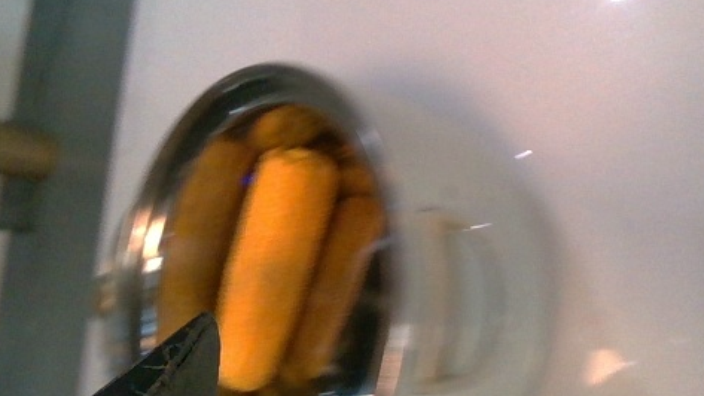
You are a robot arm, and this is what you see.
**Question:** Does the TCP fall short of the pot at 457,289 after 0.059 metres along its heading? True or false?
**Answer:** true

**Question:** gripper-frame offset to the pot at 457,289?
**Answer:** 0.010 metres to the right, 0.085 metres down, 0.122 metres forward

